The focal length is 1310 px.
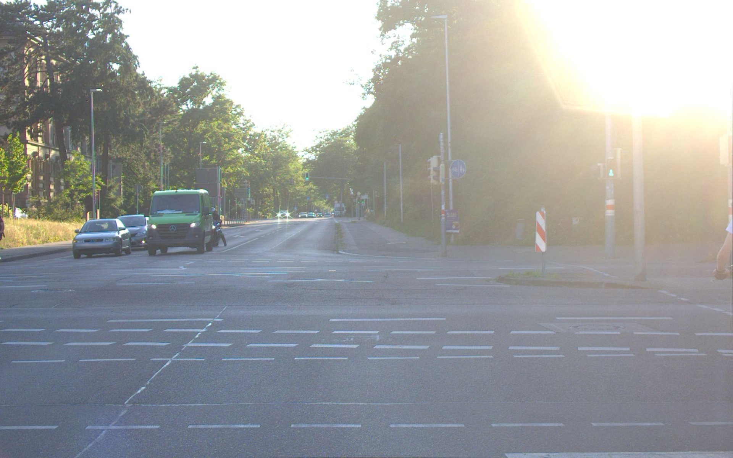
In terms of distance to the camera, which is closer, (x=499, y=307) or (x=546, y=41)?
(x=499, y=307)

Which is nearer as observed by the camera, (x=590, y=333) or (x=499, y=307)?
(x=590, y=333)

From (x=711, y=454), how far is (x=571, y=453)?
2.87 feet

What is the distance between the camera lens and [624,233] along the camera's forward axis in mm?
44294

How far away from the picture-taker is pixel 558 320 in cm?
1712

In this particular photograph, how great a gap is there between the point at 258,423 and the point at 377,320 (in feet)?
27.0

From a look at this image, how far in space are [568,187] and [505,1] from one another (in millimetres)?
9373

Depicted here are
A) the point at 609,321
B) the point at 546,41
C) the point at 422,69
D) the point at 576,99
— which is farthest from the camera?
the point at 422,69

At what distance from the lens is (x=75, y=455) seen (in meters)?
8.08

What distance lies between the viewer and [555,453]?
8.26m

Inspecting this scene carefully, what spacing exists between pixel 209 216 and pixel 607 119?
14232 millimetres

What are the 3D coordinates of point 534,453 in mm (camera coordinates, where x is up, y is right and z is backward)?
(-1407, 1054, -8087)

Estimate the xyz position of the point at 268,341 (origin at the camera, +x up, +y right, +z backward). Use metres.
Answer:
(-1.33, -1.10, -15.00)

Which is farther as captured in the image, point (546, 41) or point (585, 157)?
point (546, 41)

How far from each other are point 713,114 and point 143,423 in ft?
115

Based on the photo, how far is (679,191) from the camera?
44059 millimetres

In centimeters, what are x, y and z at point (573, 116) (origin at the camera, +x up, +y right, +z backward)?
(364, 711, -4443)

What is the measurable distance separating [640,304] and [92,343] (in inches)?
344

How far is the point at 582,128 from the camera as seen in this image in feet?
141

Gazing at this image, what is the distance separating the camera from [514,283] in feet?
79.6

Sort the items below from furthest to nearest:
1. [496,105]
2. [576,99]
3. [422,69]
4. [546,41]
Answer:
[422,69] → [496,105] → [546,41] → [576,99]

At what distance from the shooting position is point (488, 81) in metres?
52.5

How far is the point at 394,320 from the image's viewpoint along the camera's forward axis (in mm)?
17487
